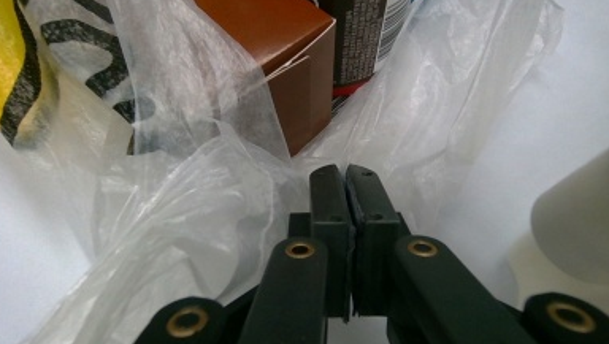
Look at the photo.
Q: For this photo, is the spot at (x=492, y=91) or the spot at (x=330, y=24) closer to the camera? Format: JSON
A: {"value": "spot at (x=330, y=24)"}
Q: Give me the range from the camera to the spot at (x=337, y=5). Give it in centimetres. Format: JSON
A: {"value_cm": 10.8}
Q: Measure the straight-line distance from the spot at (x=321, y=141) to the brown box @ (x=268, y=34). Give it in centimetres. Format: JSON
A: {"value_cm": 4.3}
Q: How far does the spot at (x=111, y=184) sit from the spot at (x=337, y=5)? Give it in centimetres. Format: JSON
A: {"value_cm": 8.9}
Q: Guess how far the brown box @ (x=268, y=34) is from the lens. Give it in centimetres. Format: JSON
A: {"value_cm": 9.5}
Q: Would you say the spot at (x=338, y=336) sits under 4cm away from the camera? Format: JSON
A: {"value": false}
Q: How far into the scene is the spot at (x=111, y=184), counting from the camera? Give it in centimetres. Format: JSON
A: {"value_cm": 10.6}
